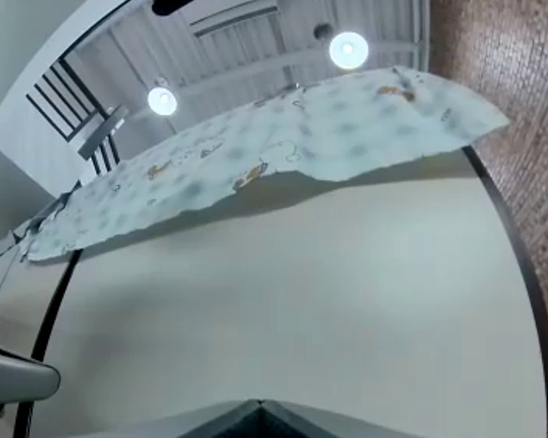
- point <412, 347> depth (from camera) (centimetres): 17.0
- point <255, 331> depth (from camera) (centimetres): 23.1
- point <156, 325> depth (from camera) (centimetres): 28.6
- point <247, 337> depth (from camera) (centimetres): 22.9
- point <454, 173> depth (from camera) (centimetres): 28.1
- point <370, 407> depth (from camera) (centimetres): 14.7
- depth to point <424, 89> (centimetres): 39.5
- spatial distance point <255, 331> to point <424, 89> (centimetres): 50.5
